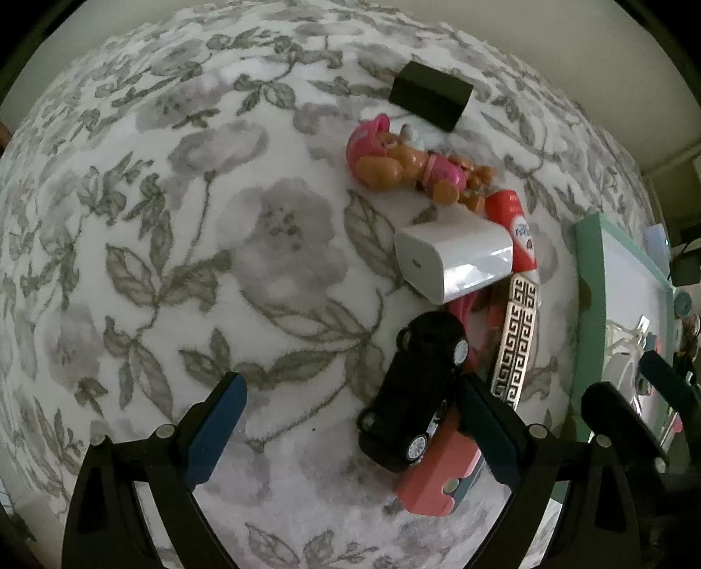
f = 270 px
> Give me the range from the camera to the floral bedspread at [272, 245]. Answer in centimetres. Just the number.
13.1
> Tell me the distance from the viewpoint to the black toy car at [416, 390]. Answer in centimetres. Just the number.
10.6
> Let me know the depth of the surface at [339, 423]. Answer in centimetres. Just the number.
12.4
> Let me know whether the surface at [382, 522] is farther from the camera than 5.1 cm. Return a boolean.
true
